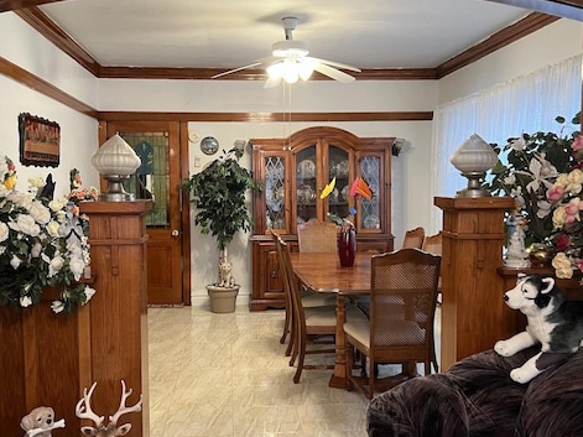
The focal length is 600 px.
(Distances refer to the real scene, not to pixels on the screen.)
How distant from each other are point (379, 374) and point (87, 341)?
2.37 metres

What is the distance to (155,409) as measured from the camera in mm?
3617

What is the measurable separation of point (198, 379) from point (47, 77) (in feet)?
8.15

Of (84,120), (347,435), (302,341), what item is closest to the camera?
(347,435)

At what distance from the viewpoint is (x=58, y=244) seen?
216 centimetres

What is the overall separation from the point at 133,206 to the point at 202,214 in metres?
3.78

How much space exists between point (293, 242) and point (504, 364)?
4146 millimetres

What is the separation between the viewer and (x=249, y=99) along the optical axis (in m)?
6.45

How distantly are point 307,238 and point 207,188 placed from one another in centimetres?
119

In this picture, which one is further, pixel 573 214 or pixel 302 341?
pixel 302 341

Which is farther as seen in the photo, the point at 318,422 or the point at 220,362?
the point at 220,362

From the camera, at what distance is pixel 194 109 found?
6370 millimetres

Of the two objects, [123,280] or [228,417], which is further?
[228,417]

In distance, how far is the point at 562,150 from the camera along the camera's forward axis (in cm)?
274

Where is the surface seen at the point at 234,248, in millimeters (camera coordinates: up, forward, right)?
(-322, 6502, -617)

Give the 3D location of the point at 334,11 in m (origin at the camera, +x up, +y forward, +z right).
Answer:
(1.46, 4.31, 0.30)

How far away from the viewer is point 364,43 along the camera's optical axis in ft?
17.5

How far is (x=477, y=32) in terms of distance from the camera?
4.99 m

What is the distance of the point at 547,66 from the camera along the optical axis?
13.9 feet

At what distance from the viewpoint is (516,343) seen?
222cm

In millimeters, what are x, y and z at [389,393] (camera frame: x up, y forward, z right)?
(-608, 2107, 340)

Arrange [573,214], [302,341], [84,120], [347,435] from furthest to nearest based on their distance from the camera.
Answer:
[84,120]
[302,341]
[347,435]
[573,214]

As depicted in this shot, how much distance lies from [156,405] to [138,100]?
3.63 metres
